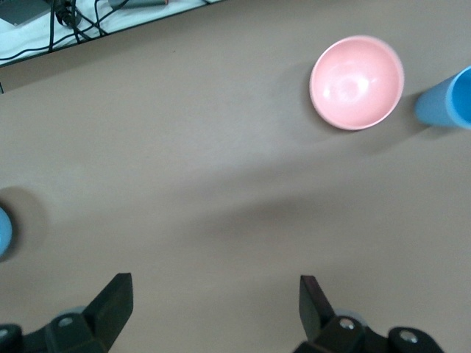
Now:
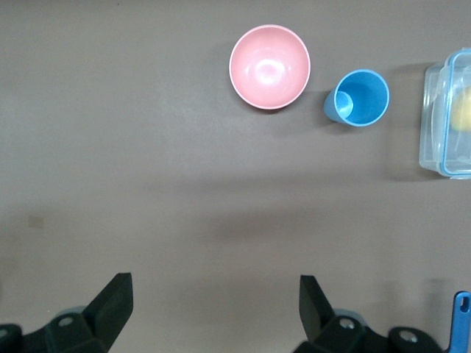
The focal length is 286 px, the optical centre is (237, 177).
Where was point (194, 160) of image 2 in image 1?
[281, 196]
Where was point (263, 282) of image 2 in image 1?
[376, 315]
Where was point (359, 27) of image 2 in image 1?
[442, 18]
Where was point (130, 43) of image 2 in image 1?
[194, 85]
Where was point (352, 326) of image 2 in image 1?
on the gripper
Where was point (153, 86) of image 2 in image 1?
[225, 125]
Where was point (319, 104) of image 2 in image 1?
[409, 109]
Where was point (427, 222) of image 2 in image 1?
out of view
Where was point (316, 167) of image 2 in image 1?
[417, 180]
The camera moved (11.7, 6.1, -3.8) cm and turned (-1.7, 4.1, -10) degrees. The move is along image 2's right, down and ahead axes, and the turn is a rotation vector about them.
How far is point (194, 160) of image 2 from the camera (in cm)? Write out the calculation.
Same point in image 1: (281, 196)
Lens distortion: small
Corrected for the turn = (281, 196) rotated by (1.7, -4.1, 10) degrees = (257, 193)
Disparity in x = 257 - 194 = 63 px
Pixels from centre = 257 - 237 = 20 px
Depth = (focal length * move right - pixels from centre * move ahead) / disparity = (286 * 11.7 - 20 * (-3.8)) / 63 = (3346.2 - (-76)) / 63 = 3422.2 / 63 = 54.3 cm
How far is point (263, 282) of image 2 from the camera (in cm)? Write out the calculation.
Same point in image 1: (376, 315)
Lens distortion: small
Corrected for the turn = (376, 315) rotated by (1.7, -4.1, 10) degrees = (326, 320)
Disparity in x = 326 - 263 = 63 px
Pixels from centre = 326 - 237 = 89 px
Depth = (focal length * move right - pixels from centre * move ahead) / disparity = (286 * 11.7 - 89 * (-3.8)) / 63 = (3346.2 - (-338.2)) / 63 = 3684.4 / 63 = 58.5 cm
